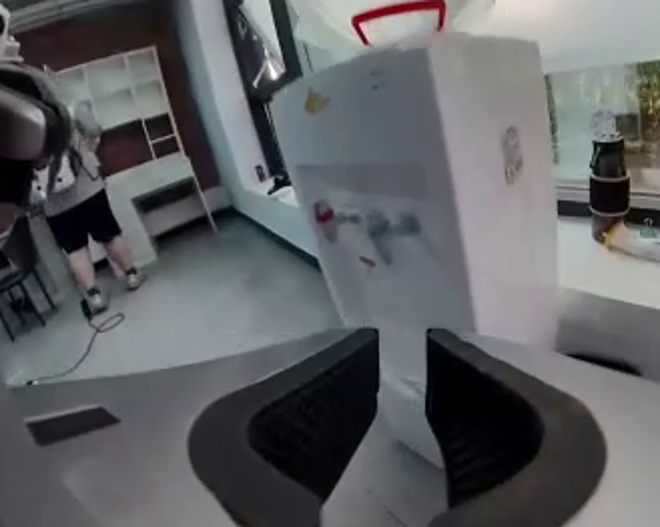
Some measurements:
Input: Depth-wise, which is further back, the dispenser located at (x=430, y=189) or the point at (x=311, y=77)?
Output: point at (x=311, y=77)
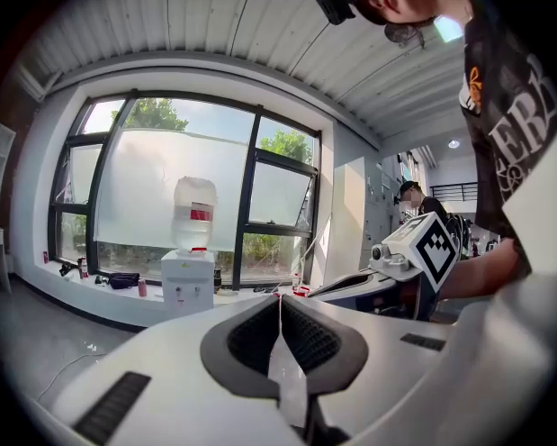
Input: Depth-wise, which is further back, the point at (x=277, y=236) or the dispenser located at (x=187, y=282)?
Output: point at (x=277, y=236)
